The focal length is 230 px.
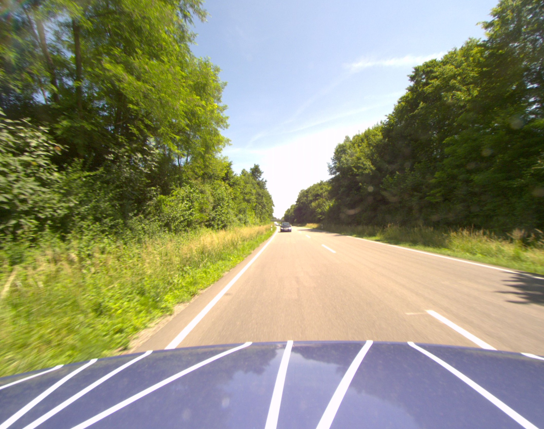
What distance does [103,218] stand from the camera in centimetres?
799

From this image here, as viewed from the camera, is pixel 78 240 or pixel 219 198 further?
pixel 219 198

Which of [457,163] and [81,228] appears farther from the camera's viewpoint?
[457,163]

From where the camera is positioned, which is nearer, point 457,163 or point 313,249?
point 313,249

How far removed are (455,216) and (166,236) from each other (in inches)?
716

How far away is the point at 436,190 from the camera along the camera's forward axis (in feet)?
57.6

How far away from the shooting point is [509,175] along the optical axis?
11.9 metres

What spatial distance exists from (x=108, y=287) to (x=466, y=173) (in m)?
20.5

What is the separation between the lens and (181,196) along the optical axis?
12.5 metres

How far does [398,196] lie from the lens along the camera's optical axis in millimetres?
23704

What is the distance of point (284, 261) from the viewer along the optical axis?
32.6 feet

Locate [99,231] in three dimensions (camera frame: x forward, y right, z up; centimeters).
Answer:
(755, -516, -55)

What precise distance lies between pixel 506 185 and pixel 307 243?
38.9 ft

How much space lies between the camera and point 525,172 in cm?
1152

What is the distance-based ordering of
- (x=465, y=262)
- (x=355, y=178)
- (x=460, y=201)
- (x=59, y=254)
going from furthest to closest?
(x=355, y=178)
(x=460, y=201)
(x=465, y=262)
(x=59, y=254)

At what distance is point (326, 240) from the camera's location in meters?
18.9

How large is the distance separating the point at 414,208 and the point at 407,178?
3305 mm

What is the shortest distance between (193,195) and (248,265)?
7252 mm

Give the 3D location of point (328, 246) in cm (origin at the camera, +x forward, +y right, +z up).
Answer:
(1514, 379, -213)

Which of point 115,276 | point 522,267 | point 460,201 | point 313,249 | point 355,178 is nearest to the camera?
point 115,276

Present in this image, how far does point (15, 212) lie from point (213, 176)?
686 inches

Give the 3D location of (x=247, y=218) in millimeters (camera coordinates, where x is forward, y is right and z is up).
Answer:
(38432, -3732, -690)

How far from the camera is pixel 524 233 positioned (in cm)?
1025
